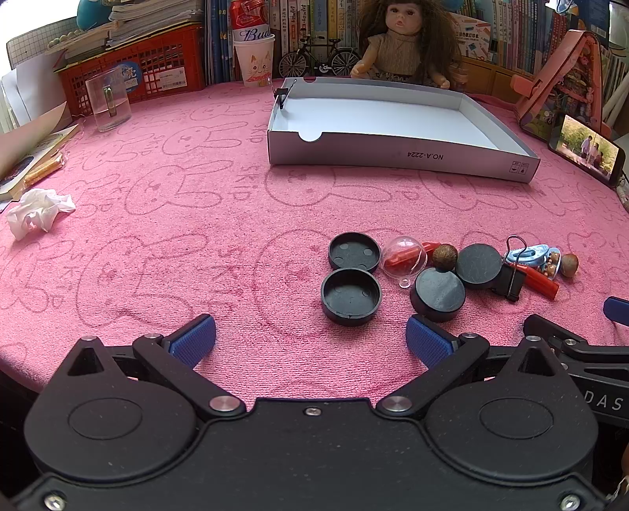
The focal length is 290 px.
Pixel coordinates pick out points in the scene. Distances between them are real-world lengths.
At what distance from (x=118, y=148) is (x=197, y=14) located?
0.33 metres

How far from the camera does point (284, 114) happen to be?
0.35 metres

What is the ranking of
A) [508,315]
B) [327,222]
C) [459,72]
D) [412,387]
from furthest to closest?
[459,72], [327,222], [508,315], [412,387]

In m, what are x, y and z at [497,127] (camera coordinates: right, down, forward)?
(0.258, -0.168, 0.325)

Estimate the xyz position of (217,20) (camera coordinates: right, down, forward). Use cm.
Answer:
(-18.8, -44.9, 42.6)

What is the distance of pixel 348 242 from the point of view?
0.636ft

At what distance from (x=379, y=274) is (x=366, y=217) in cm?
5.4

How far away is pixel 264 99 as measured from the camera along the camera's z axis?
0.42 metres

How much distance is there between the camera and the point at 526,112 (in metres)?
0.38

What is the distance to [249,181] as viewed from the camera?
0.822 feet

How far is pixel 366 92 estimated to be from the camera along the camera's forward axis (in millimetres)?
411

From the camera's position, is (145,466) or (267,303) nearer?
(145,466)

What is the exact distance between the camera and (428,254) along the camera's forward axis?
18.0 centimetres

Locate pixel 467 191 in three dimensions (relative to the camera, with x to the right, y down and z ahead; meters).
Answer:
(0.148, -0.054, 0.251)

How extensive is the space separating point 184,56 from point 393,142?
479 millimetres

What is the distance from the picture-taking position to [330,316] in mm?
156

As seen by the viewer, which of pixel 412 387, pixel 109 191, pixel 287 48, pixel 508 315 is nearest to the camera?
pixel 412 387

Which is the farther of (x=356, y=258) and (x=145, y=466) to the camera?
(x=356, y=258)

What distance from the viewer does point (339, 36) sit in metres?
0.49

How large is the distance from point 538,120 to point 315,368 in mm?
549

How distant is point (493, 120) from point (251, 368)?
16.78 inches

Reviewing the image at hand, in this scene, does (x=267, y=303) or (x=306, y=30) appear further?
(x=306, y=30)

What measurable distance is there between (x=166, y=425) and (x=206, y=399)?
14mm
